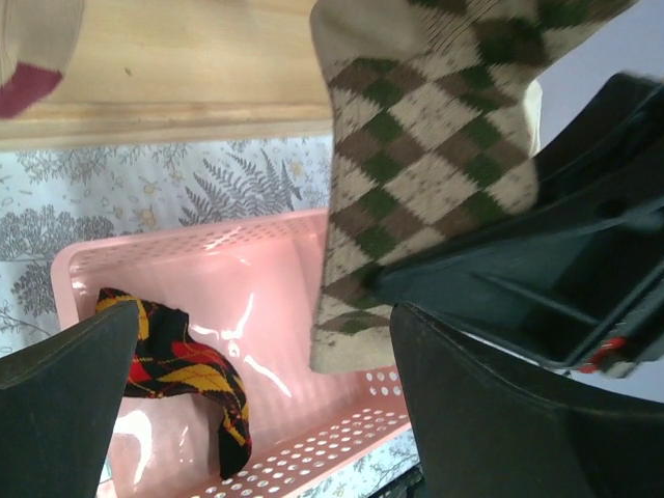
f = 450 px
### Starting from the middle of the photo, should the arm slide right or left to touch the argyle sock at [433, 62]?
right

### Judging by the camera image, is 'the gripper is not to the right of the argyle sock at [433, 62]' true or false?
true

